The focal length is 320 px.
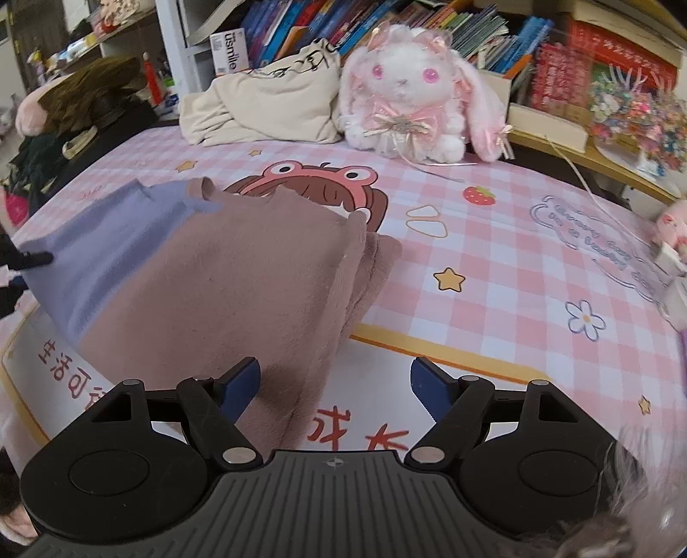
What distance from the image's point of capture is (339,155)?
39.2 centimetres

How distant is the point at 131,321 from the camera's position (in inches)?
7.79

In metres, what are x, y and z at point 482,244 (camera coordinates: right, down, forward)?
(0.136, -0.037, 0.265)

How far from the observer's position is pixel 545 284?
0.752ft

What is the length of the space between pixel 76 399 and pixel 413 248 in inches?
12.40

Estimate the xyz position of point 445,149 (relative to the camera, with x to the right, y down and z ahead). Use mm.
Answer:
(138, -165, 345)

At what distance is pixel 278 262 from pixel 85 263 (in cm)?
20.3

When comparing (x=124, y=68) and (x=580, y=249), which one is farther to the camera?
(x=124, y=68)

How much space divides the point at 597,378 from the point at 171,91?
2.924ft

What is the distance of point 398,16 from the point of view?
0.35 meters

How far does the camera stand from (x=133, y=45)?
56.7 cm

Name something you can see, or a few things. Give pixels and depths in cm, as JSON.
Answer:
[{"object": "two-tone garment", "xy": [223, 274], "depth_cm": 22.3}, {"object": "cream garment", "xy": [266, 107], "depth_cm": 44.3}, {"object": "pink-and-white checked bedsheet", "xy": [493, 257], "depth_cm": 25.4}, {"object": "fluffy pink-and-white bunny plush", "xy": [408, 94], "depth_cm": 30.8}]

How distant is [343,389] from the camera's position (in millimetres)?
190

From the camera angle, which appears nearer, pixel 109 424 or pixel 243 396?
pixel 109 424

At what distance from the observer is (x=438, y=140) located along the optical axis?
1.120ft

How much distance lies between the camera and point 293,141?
1.434 ft

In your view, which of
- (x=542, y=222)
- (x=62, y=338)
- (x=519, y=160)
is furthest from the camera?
(x=519, y=160)

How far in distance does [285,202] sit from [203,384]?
21.9 centimetres
